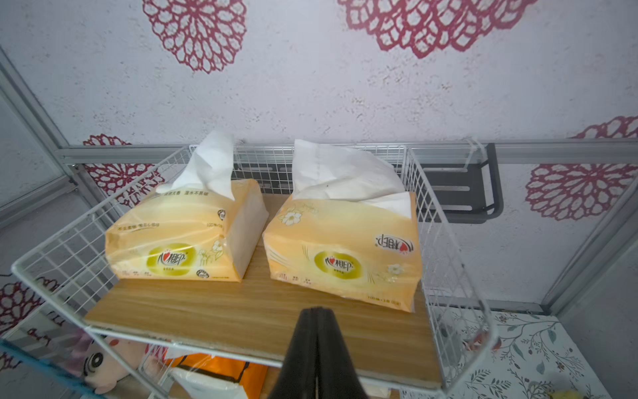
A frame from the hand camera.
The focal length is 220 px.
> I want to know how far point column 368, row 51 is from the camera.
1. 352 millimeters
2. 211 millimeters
1
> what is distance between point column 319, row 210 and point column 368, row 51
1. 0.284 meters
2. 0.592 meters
1
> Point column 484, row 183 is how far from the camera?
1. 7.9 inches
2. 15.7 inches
2
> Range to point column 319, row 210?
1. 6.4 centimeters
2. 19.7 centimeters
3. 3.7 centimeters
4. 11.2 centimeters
2
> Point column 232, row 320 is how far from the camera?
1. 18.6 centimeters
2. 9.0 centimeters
1
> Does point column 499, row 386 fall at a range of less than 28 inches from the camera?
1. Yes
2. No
1
